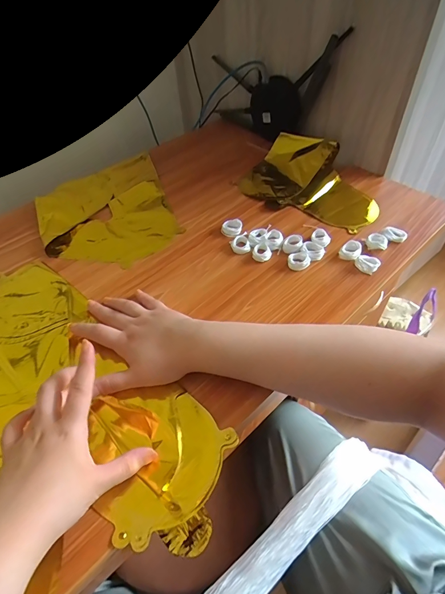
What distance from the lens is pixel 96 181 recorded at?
66.2 cm

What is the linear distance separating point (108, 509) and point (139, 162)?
61.6cm

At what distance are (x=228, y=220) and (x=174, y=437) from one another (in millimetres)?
337

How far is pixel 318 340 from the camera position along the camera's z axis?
32.8cm

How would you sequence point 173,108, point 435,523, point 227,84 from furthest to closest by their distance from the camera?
point 173,108 → point 227,84 → point 435,523

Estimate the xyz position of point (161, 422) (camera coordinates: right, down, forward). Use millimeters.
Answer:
(-60, 125, 341)

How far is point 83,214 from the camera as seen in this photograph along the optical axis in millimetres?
584

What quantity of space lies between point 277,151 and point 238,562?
2.240ft

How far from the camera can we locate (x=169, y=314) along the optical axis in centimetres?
39.7

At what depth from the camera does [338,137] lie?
649 mm

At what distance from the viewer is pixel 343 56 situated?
0.561m

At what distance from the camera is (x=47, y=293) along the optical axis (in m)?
0.464

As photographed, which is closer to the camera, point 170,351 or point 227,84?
point 170,351

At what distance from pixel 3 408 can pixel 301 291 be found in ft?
1.209

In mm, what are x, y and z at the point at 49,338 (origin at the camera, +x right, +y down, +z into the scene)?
(-213, 52, 422)

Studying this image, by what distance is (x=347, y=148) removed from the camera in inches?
25.47

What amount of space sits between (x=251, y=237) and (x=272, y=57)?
390 millimetres

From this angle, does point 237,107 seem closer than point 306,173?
No

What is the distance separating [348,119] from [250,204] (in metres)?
0.241

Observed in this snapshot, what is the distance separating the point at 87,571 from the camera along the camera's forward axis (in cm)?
27.9

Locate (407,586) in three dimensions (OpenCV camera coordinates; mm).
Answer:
(208, 324, 385)

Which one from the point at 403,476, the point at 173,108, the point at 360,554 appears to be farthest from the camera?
the point at 173,108
